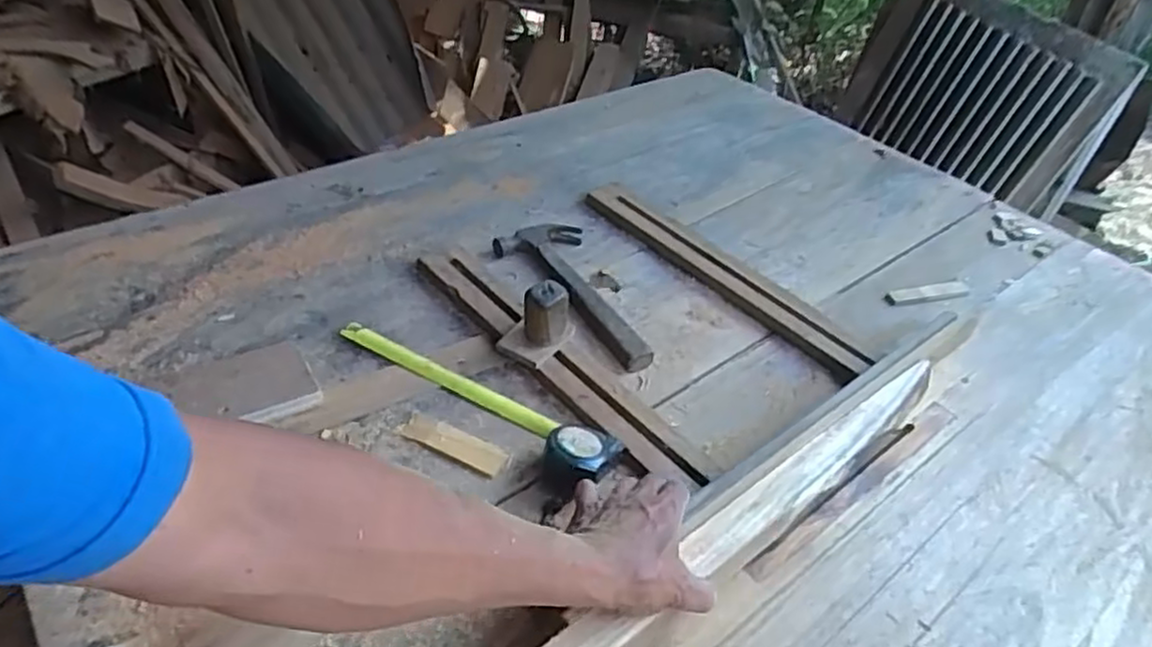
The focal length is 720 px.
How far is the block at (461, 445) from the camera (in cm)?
65.8
